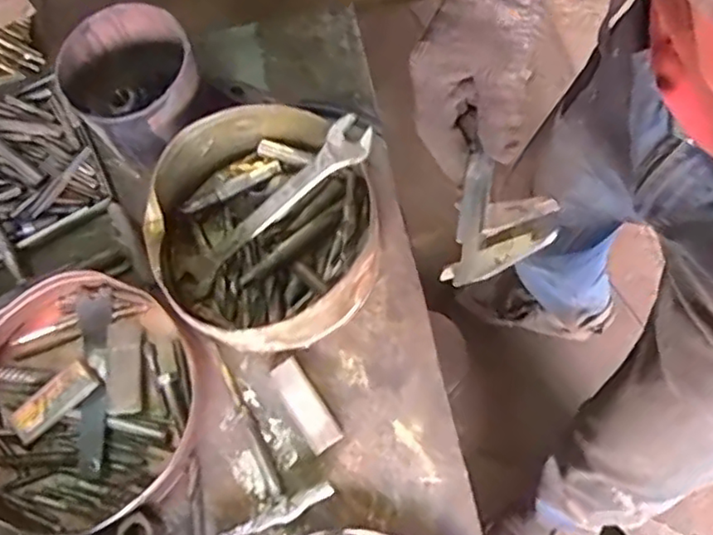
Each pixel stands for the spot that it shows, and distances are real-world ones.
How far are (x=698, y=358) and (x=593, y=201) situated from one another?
0.227 meters

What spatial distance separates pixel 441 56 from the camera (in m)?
0.423

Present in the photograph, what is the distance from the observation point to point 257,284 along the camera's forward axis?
1.695ft

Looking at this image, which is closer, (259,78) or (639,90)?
(639,90)

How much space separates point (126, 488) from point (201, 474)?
6.0 cm

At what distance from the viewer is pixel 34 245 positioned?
1.800 feet

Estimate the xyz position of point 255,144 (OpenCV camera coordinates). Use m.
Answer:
(-0.093, -0.112, 0.565)

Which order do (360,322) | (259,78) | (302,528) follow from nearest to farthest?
(302,528) < (360,322) < (259,78)

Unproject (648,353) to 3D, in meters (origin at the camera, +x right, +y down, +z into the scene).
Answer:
(0.262, 0.077, 0.609)

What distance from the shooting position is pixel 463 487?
0.498 m

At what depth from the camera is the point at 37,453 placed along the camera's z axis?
0.497m

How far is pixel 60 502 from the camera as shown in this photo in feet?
1.592

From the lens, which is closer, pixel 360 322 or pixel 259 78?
pixel 360 322

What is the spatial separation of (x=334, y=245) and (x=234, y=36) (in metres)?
0.275

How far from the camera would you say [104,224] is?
0.569 m

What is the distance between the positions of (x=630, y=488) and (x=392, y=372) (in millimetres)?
305

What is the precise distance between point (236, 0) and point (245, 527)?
155.8 cm

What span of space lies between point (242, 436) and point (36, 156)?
13.38 inches

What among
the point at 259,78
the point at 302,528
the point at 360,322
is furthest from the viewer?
the point at 259,78

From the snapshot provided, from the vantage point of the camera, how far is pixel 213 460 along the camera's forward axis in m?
0.507

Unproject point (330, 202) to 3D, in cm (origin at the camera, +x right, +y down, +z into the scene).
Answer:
(-2.4, -5.6, 54.3)

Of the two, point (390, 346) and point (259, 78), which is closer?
point (390, 346)

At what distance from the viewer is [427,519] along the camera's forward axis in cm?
49.1
